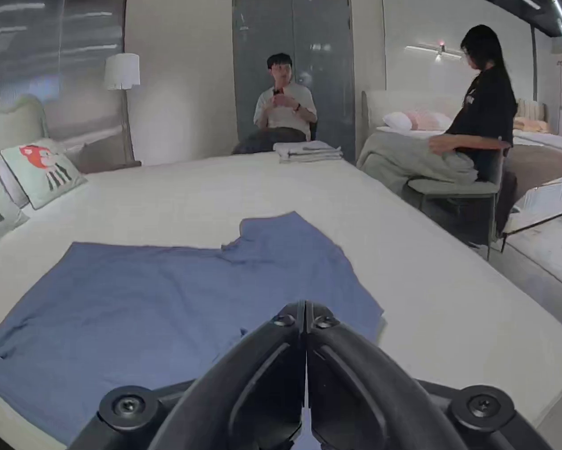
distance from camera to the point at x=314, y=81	102.9 in
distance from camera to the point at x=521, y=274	36.7 in
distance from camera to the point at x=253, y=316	13.0 in
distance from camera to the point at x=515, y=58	92.3 in
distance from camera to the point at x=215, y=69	96.6 in
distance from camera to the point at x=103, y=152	82.4 in
